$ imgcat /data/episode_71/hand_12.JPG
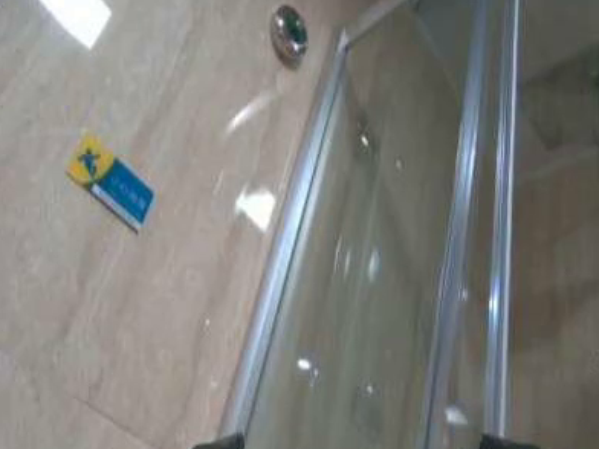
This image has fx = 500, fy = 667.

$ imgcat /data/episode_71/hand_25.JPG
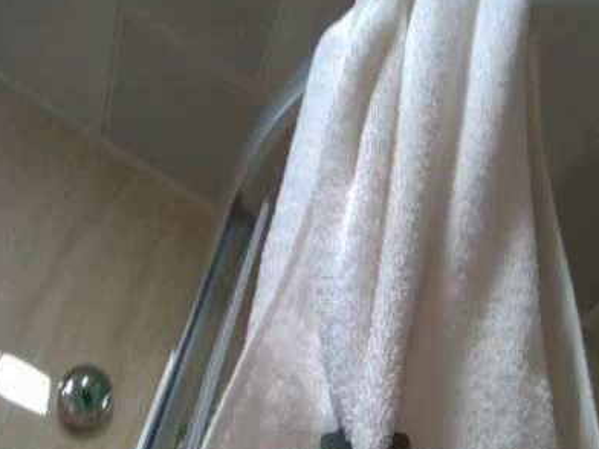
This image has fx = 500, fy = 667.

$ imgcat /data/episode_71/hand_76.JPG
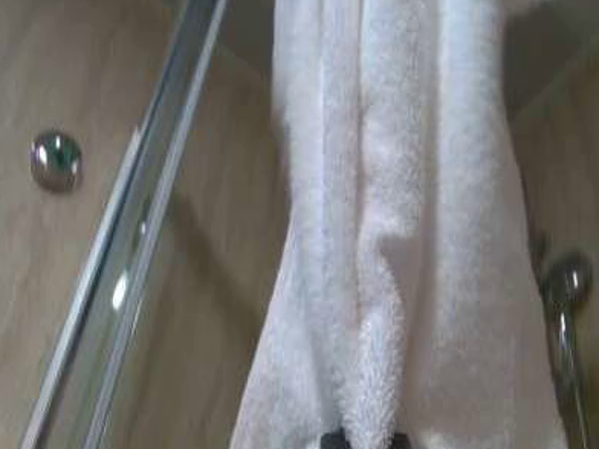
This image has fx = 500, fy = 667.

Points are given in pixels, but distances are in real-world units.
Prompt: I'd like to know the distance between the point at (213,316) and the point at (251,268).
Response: About 14 centimetres.

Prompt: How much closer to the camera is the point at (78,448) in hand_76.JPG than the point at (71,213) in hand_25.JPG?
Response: 68 centimetres.

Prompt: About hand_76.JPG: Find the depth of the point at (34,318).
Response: About 89 centimetres.

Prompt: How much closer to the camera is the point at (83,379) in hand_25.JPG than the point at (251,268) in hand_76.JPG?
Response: 27 centimetres.

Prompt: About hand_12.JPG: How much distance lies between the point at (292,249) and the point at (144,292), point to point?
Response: About 29 centimetres.

